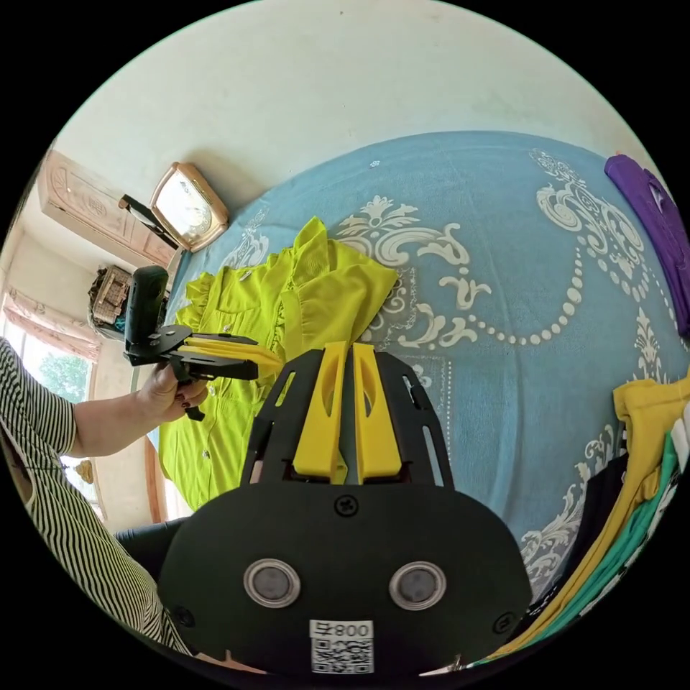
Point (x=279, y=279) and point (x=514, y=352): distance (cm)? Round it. 33 cm.
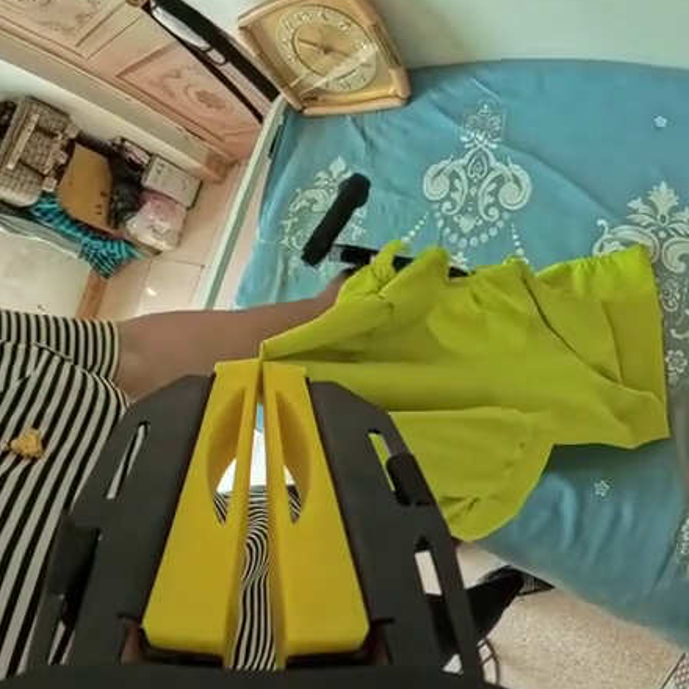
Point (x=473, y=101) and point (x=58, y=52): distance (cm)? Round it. 171 cm.
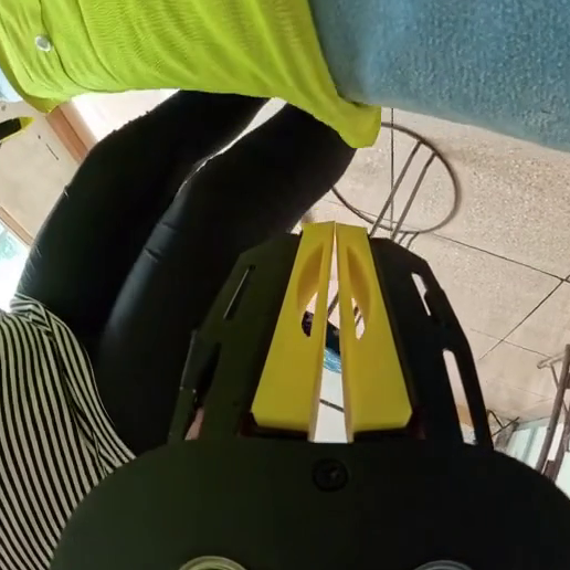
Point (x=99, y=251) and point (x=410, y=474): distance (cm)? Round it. 40 cm.
